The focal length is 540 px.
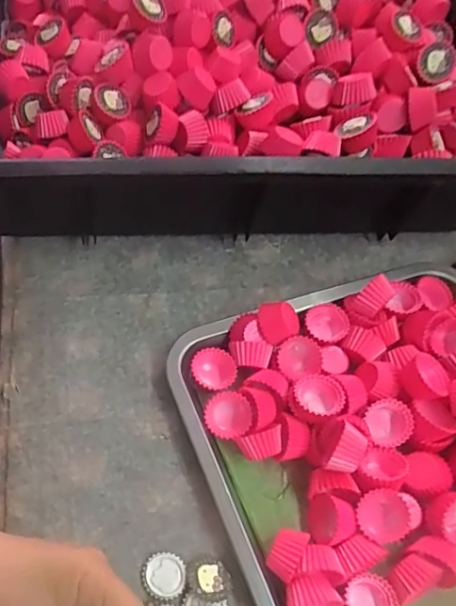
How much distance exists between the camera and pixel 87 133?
0.445 metres

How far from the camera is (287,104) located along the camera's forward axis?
0.474 m

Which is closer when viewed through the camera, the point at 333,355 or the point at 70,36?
the point at 333,355

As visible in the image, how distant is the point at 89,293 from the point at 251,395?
15.3 cm

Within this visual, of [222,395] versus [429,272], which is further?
[429,272]

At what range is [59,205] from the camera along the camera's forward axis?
40.2cm

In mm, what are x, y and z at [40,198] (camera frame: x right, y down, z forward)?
(-139, -77, 389)

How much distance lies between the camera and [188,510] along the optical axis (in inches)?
13.95

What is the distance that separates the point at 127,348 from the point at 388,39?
13.54 inches

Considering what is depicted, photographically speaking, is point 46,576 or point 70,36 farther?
point 70,36

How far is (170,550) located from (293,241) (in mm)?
277

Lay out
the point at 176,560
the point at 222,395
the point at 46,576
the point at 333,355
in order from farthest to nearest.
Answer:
the point at 333,355 → the point at 222,395 → the point at 176,560 → the point at 46,576

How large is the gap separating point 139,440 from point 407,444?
7.26 inches

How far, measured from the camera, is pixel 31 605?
0.239m

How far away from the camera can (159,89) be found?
44.5 cm

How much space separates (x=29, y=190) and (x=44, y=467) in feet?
0.645

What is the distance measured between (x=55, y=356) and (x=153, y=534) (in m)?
0.149

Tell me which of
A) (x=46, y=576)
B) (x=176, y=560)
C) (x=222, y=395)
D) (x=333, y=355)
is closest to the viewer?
(x=46, y=576)

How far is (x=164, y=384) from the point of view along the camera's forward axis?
397mm

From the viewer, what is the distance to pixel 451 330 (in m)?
0.426

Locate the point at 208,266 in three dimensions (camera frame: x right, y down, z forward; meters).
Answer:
(-0.018, -0.029, 0.460)

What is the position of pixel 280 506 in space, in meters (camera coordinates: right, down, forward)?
(0.035, 0.142, 0.370)

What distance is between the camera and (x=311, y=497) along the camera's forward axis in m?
0.365
